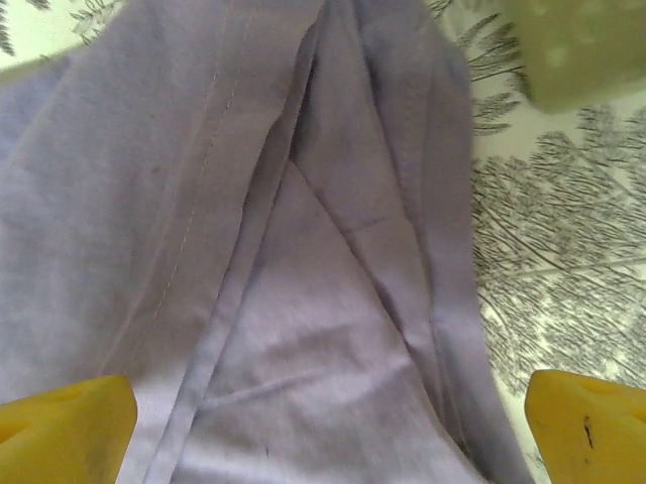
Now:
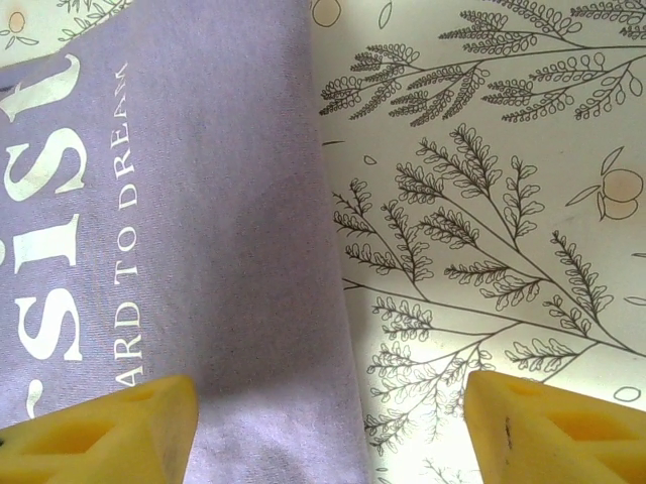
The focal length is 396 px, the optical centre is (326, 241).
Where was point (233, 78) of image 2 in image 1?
out of view
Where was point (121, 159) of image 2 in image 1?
out of view
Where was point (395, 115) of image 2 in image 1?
out of view
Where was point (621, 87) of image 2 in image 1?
out of view
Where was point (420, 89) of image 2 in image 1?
out of view
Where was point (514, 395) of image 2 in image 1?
on the gripper
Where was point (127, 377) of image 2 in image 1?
moved
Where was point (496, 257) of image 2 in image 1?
out of view
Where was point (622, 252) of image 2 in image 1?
out of view
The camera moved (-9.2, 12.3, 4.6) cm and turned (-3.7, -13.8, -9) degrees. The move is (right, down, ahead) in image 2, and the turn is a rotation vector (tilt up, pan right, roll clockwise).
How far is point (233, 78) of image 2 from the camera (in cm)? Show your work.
Match in image 1: out of view, so can't triangulate
Depth by eye ≈ 10.2 cm
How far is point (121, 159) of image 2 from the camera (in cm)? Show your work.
Match in image 1: out of view, so can't triangulate
Depth by eye ≈ 10.9 cm
